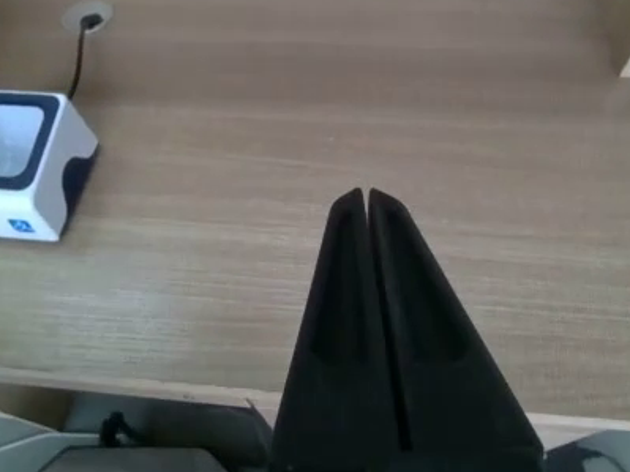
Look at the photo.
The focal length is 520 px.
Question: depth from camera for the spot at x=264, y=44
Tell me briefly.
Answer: The spot at x=264, y=44 sits 54.9 cm from the camera.

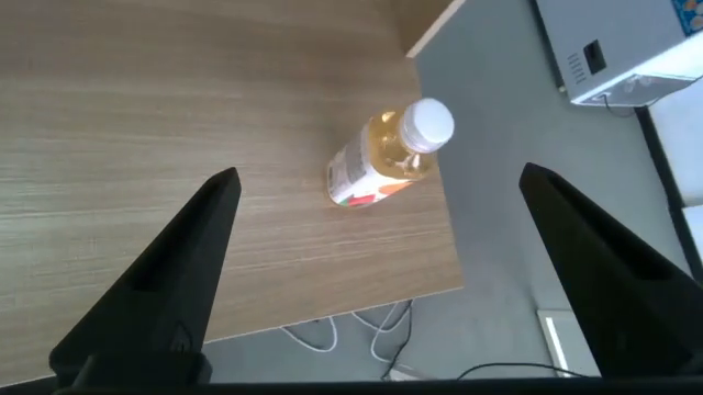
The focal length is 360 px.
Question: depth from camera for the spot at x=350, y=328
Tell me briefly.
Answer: The spot at x=350, y=328 sits 113.7 cm from the camera.

